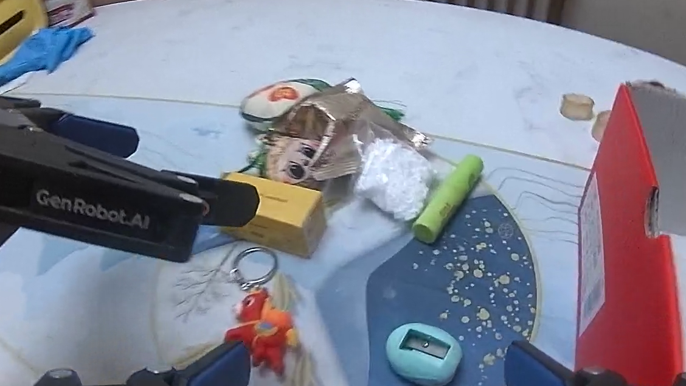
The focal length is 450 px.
Input: Which way across the photo must the teal pencil sharpener seen at (x=424, y=355) be dragged so that it reaches the red open box seen at (x=634, y=251)? Answer right or left.
Output: Right
Input: The red keychain seen at (x=263, y=327) stays where it is. Does the teal pencil sharpener seen at (x=424, y=355) need to be moved left or right to reach it?
Output: Left
Input: Can you confirm whether the teal pencil sharpener seen at (x=424, y=355) is narrower than 0.7 inches? Reply YES or NO.
Output: NO
Input: Tell me whether the red open box seen at (x=634, y=251) needs to go down or up in the image to reach the teal pencil sharpener seen at (x=424, y=355).
Output: Down
